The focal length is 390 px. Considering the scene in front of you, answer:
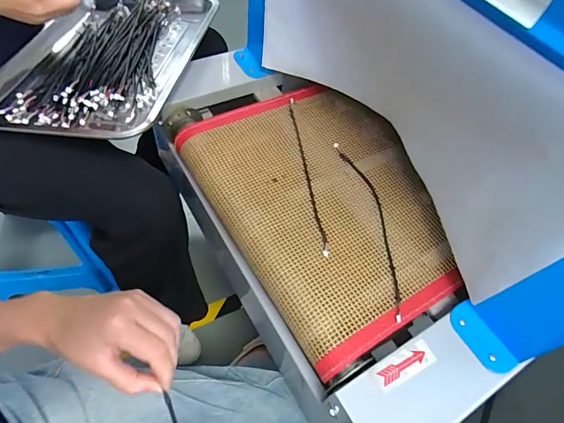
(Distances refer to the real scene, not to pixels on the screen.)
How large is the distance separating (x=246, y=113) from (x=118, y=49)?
244mm

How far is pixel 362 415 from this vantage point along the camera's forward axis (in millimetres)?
366

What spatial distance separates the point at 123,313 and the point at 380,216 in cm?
34.3

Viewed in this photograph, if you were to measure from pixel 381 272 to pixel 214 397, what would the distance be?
0.259 m

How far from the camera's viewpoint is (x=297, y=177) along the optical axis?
541 millimetres

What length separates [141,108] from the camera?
0.564 metres

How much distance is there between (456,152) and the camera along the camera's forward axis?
42.1 centimetres

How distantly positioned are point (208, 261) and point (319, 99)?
1.775 feet

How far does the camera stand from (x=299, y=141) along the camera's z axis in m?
0.584

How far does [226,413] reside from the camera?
46.9 cm

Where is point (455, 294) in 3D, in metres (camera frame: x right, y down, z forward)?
(0.213, 0.101, 0.468)

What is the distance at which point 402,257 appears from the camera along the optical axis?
0.487 metres

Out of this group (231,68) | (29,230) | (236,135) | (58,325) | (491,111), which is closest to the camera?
(58,325)

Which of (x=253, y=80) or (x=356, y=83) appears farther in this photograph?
(x=253, y=80)

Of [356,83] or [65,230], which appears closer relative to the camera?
[356,83]

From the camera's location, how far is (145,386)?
309 millimetres

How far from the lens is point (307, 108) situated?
624 mm

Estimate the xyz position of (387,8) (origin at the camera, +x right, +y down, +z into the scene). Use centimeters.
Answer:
(10.9, -21.1, 39.8)

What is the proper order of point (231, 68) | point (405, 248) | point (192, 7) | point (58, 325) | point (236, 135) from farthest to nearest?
point (192, 7), point (231, 68), point (236, 135), point (405, 248), point (58, 325)

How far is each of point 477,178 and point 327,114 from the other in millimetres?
283

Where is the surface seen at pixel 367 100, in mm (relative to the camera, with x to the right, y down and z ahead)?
(119, -155, 534)

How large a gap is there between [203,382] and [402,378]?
259 mm

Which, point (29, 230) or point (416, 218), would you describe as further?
point (29, 230)
